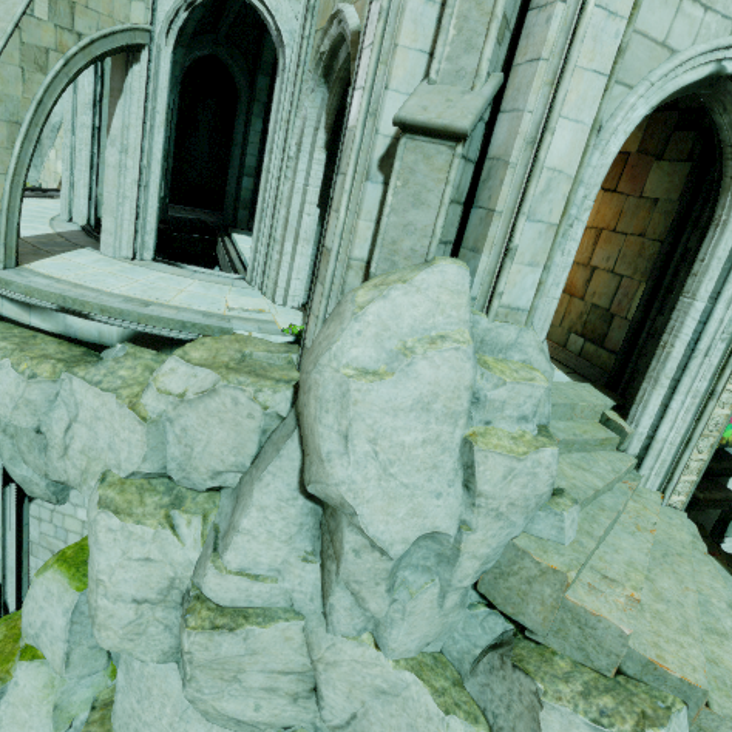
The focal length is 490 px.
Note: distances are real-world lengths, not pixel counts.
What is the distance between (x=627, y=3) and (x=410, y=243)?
2.98 m

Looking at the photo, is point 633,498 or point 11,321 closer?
point 633,498

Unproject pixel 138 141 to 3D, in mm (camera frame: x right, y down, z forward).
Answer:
(-4683, -4628, 9722)

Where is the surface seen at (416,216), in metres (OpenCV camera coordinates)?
(0.54, -1.64, 5.33)

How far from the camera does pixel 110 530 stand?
669 centimetres

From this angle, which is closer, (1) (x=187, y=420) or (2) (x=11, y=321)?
(1) (x=187, y=420)

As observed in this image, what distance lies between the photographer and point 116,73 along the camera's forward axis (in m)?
9.24

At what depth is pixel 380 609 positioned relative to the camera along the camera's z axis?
18.1 ft

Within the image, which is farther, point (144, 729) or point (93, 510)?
point (144, 729)

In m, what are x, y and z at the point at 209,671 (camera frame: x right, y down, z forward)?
(-2.05, 3.93, 6.58)

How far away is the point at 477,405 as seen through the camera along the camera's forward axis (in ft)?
17.0

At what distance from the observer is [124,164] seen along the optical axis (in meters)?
9.83

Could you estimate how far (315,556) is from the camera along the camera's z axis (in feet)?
20.7

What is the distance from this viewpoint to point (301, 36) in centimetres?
888

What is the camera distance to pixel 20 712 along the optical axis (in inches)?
349

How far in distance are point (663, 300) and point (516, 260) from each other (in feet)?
14.1

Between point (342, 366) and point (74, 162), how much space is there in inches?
457

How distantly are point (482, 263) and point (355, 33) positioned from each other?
11.9ft

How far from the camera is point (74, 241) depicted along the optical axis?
11.0 metres

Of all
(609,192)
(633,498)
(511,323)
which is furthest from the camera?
(609,192)

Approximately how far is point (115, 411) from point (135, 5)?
7.54m

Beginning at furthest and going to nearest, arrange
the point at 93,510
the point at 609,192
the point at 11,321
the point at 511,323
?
the point at 609,192
the point at 11,321
the point at 93,510
the point at 511,323

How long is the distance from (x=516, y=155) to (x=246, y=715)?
7995 millimetres
